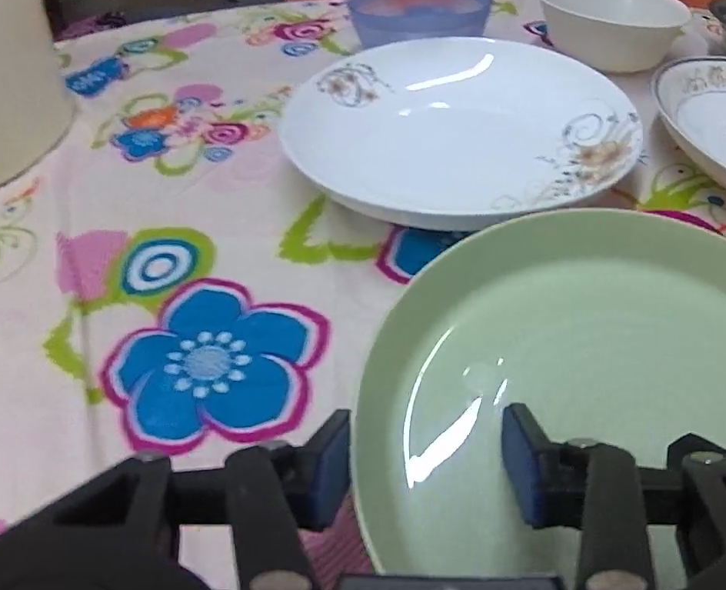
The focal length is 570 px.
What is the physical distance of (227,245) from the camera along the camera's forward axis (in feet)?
0.842

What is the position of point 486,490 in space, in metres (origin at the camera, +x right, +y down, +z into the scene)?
(0.032, 0.053, 0.147)

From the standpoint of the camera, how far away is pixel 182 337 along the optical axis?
22.2 cm

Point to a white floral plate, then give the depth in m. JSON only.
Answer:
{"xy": [464, 129], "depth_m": 0.301}

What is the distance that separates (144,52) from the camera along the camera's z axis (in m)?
0.446

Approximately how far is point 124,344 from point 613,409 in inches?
7.32

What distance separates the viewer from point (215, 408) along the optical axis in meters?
0.197

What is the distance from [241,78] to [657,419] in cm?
34.3

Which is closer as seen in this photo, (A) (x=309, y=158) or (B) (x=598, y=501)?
(B) (x=598, y=501)

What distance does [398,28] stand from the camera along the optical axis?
1.058 ft

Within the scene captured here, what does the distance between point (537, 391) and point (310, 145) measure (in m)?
0.167

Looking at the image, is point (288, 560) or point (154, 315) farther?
point (154, 315)

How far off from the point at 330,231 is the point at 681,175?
0.603ft

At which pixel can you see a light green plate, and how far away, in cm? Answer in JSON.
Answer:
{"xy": [633, 369], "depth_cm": 17.0}

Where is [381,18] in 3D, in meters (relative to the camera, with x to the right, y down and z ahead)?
(0.007, -0.169, 0.323)

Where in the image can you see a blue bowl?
(419,11)

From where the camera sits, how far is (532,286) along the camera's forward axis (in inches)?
7.23

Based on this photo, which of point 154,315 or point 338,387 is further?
point 154,315

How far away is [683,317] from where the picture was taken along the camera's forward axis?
0.177 metres

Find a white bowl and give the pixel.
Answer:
[611, 19]

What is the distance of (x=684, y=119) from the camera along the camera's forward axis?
0.283 meters
